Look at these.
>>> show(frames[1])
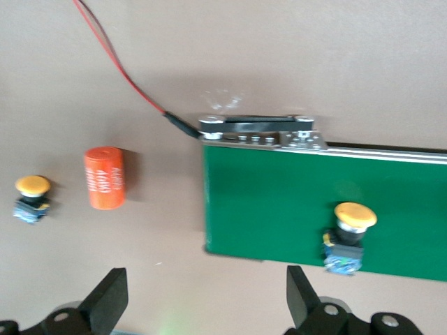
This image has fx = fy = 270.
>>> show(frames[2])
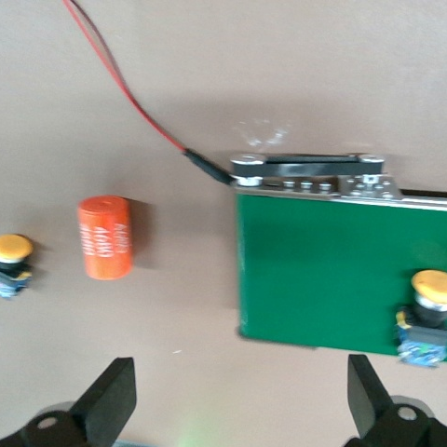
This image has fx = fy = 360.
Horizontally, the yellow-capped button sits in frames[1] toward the right.
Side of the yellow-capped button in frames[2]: right.
